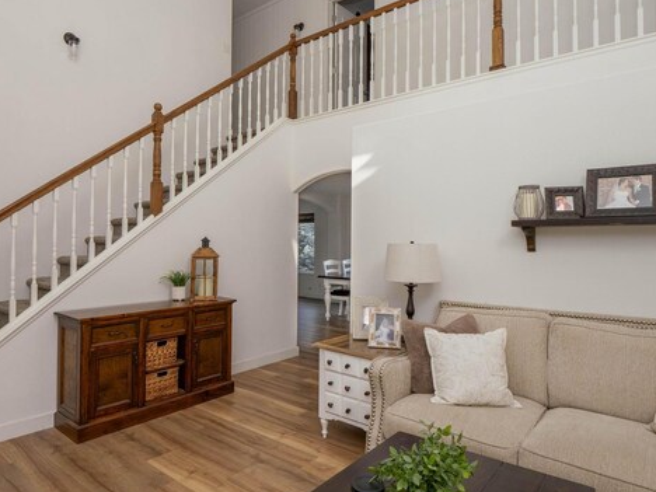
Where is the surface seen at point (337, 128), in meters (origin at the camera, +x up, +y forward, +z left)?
(1.33, 5.06, -0.09)

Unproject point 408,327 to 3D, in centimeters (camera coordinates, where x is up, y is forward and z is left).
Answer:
(-53, 300, -52)

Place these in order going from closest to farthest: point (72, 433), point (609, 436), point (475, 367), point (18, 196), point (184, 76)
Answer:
point (609, 436)
point (475, 367)
point (72, 433)
point (18, 196)
point (184, 76)

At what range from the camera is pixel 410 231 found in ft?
12.9

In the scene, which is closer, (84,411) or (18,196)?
(84,411)

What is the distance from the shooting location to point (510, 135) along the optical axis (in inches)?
135

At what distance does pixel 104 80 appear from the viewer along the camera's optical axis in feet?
15.9

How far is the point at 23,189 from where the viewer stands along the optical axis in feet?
13.7

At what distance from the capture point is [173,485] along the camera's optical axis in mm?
2618

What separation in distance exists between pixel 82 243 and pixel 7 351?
5.01 feet

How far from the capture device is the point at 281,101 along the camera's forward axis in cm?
579

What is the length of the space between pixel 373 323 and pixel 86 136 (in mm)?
3637

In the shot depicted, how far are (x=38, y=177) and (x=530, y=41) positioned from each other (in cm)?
532

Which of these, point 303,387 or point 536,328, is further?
point 303,387

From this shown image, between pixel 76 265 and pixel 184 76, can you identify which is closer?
pixel 76 265

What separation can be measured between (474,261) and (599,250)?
2.70ft

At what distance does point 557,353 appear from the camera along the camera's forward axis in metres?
2.80

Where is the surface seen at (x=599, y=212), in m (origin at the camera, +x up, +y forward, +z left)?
(0.22, 2.95, -1.72)

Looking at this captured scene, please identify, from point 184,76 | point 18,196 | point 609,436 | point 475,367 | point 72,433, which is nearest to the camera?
point 609,436

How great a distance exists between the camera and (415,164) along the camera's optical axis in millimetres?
3880

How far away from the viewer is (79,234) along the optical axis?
450 centimetres

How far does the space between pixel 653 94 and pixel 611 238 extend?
0.93 m

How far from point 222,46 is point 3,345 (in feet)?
15.3
